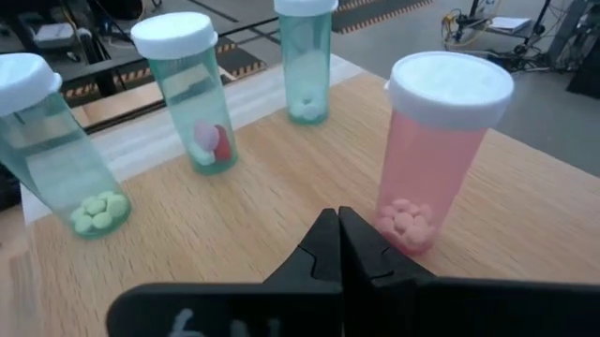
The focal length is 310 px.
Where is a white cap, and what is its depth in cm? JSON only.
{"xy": [173, 36], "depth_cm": 9.4}
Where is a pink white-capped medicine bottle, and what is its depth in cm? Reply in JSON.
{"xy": [448, 87], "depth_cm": 6.4}
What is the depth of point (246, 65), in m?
2.44
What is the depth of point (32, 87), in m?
0.08
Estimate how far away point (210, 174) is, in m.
0.13
